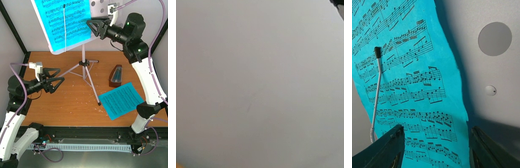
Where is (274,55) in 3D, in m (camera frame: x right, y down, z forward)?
(0.033, -0.070, 0.824)

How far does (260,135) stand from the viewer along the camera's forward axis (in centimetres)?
85.9

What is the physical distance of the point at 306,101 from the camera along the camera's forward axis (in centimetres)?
82.5

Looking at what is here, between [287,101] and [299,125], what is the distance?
0.212 ft

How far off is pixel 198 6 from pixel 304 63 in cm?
30.8

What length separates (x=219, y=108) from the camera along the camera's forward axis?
873mm

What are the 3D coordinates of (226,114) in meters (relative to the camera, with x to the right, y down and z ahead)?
(-0.088, 0.080, 0.870)

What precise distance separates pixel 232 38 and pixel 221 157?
31.9 cm

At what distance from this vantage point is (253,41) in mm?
831

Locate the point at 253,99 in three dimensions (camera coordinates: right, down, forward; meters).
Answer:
(-0.019, 0.039, 0.850)

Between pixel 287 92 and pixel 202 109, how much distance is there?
0.232m

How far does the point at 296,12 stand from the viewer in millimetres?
800

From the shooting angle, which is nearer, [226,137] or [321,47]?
[321,47]

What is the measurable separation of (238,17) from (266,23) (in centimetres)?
7.4

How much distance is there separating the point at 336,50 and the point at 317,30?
6.3cm

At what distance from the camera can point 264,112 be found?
849 millimetres

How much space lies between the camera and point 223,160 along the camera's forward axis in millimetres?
889

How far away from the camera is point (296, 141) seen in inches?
33.19

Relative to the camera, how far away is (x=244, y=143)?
0.871 m
